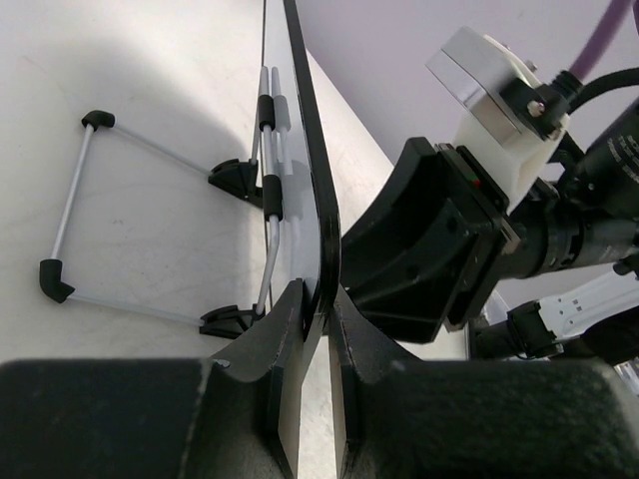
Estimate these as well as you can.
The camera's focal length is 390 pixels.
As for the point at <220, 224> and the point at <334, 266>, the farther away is the point at <220, 224>.
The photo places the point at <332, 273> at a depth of 4.6 inches.
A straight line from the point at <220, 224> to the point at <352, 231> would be 6.2 inches long.
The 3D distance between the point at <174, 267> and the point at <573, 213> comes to 10.3 inches.
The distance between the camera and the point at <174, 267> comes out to 11.4 inches.
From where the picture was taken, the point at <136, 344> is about 9.6 inches away.
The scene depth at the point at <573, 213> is 8.3 inches.
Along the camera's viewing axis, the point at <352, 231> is 9.3 inches out.
